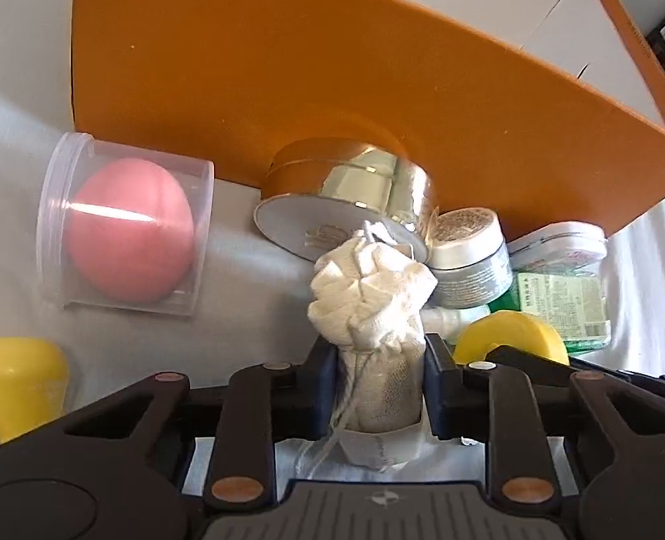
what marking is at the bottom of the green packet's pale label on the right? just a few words a barcode
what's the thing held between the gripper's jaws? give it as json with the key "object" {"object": "cream drawstring pouch"}
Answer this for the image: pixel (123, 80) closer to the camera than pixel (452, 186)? yes
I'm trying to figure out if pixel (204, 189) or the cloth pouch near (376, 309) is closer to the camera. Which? the cloth pouch near (376, 309)
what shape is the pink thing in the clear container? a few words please rounded, like an egg
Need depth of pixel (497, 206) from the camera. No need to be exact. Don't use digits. two hundred twenty-six millimetres
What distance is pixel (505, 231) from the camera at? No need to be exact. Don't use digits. two hundred forty-four millimetres
